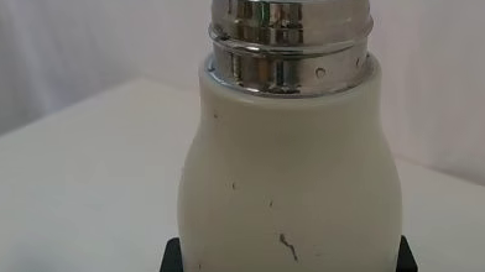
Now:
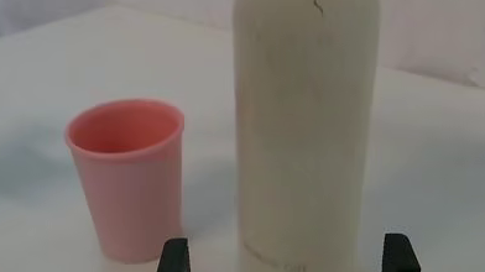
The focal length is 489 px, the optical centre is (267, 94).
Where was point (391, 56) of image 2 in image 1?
[424, 153]
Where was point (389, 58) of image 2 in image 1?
[422, 156]
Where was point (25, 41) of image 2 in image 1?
[45, 129]
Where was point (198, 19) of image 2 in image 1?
hidden
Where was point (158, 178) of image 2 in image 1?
out of view
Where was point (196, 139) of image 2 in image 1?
out of view
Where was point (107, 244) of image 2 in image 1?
out of view
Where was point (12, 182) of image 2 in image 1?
out of view
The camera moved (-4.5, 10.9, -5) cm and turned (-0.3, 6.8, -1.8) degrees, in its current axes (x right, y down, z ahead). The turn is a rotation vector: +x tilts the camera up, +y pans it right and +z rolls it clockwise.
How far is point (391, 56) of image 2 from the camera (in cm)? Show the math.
Match in image 1: (424, 153)
Lens distortion: small
Without the rotation = (424, 153) rotated by (0.3, -6.8, 1.8) degrees = (360, 153)
Parallax in y = 153 - 56 = 97 px
Pixels from centre = 153 - 94 = 59 px
Depth = (focal length · move down - pixels from centre · move ahead) / parallax = (489 · 10.9 - 59 · (-5)) / 97 = (5330.1 - (-295)) / 97 = 5625.1 / 97 = 58.0 cm
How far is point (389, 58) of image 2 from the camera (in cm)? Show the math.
Match in image 1: (422, 156)
Lens distortion: small
Without the rotation = (422, 156) rotated by (0.3, -6.8, 1.8) degrees = (358, 155)
Parallax in y = 155 - 58 = 97 px
Pixels from centre = 155 - 94 = 61 px
Depth = (focal length · move down - pixels from centre · move ahead) / parallax = (489 · 10.9 - 61 · (-5)) / 97 = (5330.1 - (-305)) / 97 = 5635.1 / 97 = 58.1 cm
